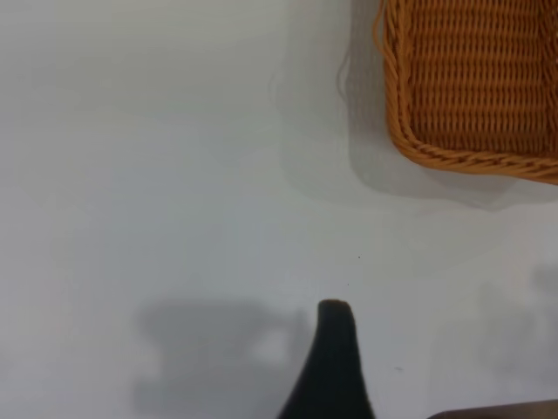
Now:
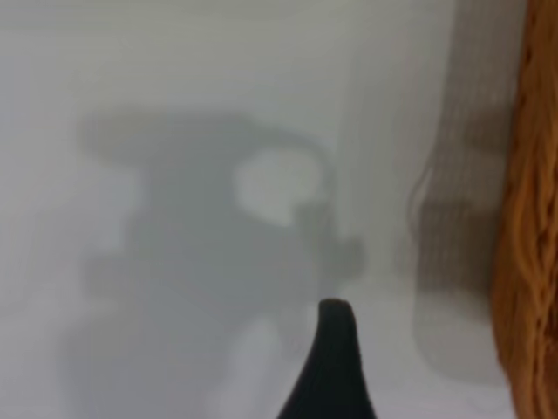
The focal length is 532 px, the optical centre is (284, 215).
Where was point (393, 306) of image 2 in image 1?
[333, 145]
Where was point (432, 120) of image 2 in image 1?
[347, 26]
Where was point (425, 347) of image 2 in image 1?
[358, 172]
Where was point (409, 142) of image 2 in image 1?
[333, 40]
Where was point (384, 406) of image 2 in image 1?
[333, 212]
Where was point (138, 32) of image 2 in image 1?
out of view
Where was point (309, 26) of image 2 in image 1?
out of view
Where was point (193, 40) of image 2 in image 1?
out of view
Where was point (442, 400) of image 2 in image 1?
[375, 208]
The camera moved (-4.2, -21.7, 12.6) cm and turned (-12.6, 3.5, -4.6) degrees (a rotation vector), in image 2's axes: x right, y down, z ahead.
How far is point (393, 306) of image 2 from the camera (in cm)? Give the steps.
Match in image 1: (333, 145)
Lens distortion: small
Corrected for the turn = (333, 145) rotated by (12.6, -3.5, 4.6) degrees = (313, 24)
Disparity in y = 24 − 306 = -282 px
Pixels from centre = 24 − 215 = -191 px
Depth = (focal length × move down − pixels from centre × move ahead) / disparity = (532 × (-21.7) − (-191) × 12.6) / (-282) = (-11544.4 − (-2406.6)) / (-282) = -9137.8 / (-282) = 32.4 cm
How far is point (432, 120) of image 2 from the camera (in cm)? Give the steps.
Match in image 1: (347, 26)
Lens distortion: small
Corrected for the turn = (347, 26) rotated by (12.6, -3.5, 4.6) degrees = (341, -112)
Disparity in y = -112 − 120 = -232 px
Pixels from centre = -112 − 215 = -327 px
Depth = (focal length × move down − pixels from centre × move ahead) / disparity = (532 × (-21.7) − (-327) × 12.6) / (-232) = (-11544.4 − (-4120.2)) / (-232) = -7424.2 / (-232) = 32.0 cm
